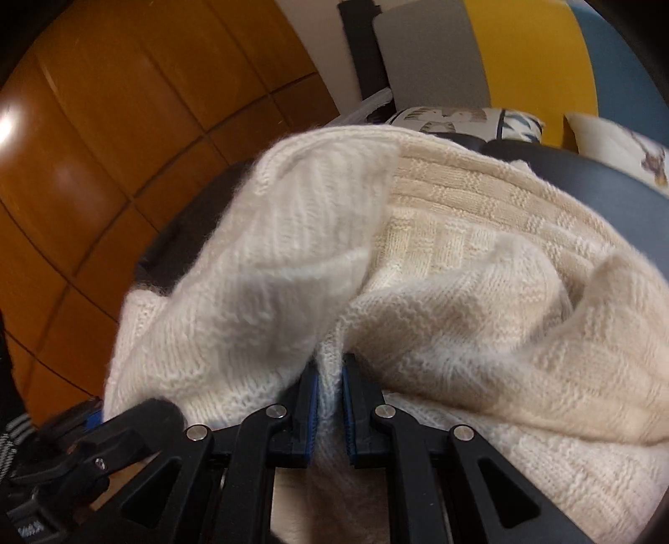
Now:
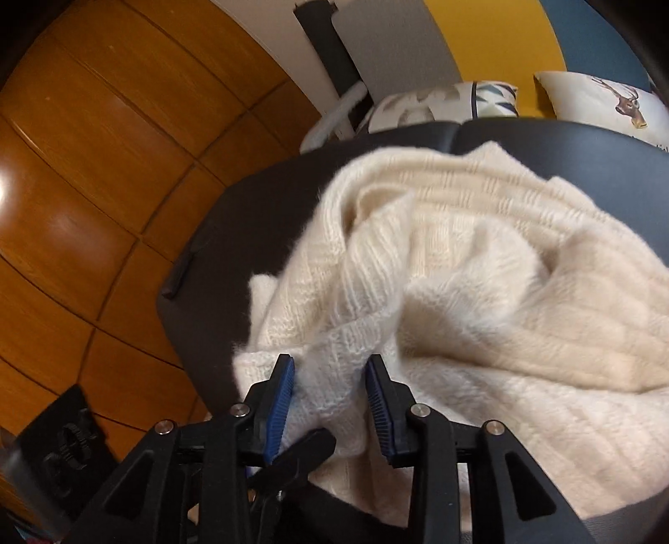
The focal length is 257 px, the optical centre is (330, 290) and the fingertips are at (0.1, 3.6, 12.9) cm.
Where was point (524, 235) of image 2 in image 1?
[554, 261]
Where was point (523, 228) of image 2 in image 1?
[554, 253]
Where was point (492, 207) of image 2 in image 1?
[520, 222]
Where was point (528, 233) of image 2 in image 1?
[559, 260]
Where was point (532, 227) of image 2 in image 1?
[565, 253]
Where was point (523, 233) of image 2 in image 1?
[553, 258]
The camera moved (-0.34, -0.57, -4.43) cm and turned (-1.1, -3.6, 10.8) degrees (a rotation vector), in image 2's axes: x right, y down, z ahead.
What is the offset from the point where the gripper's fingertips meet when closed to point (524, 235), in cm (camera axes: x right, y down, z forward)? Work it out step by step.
Same point in image 1: (554, 261)
Lens distortion: too large to triangulate
Depth by eye ≈ 16.1 cm
Right of the camera ≈ 15.7 cm
Down from the camera ≈ -4.5 cm
Offset = (right, down, depth) − fingertips = (15.7, -4.5, 16.1) − (0.1, 3.6, 12.9) = (15.6, -8.1, 3.2) cm
Would closing now pinch that exact spot? no
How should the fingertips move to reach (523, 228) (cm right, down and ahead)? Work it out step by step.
Same point in image 1: (554, 253)
Lens distortion: too large to triangulate
Depth by eye ≈ 16.2 cm
Right of the camera ≈ 15.8 cm
Down from the camera ≈ -5.1 cm
Offset = (right, down, depth) − fingertips = (15.8, -5.1, 16.2) − (0.1, 3.6, 12.9) = (15.7, -8.7, 3.3) cm
Would closing now pinch that exact spot? no
